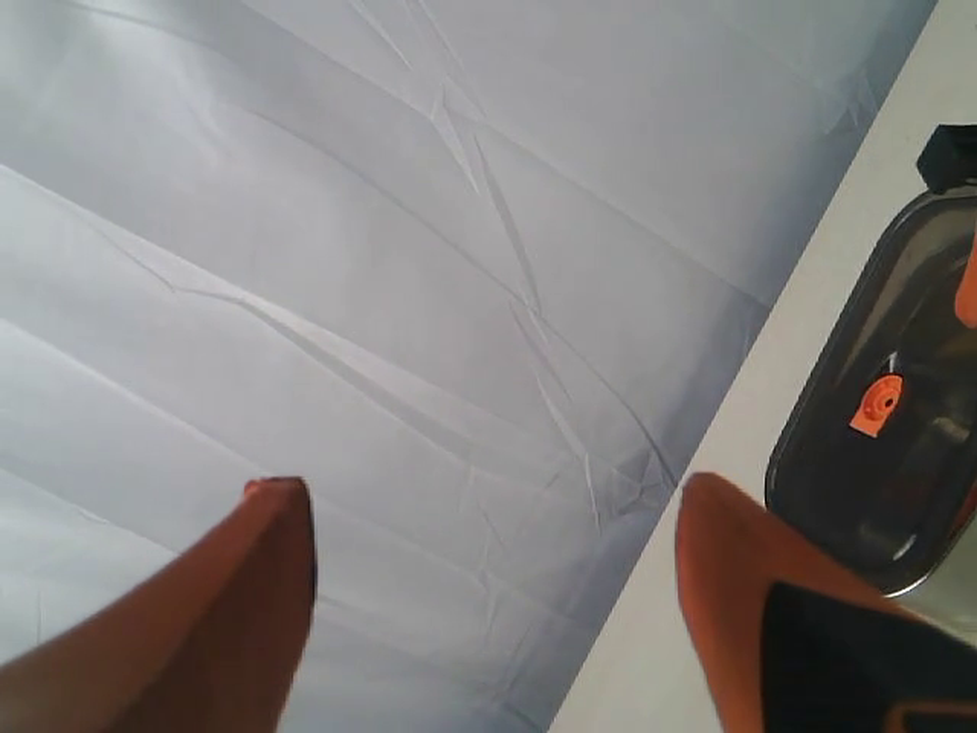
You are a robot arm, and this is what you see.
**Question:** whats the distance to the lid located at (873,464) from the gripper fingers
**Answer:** 36.0 cm.

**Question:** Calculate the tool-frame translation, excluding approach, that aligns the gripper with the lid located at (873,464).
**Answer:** Right: 20.8 cm; down: 14.0 cm.

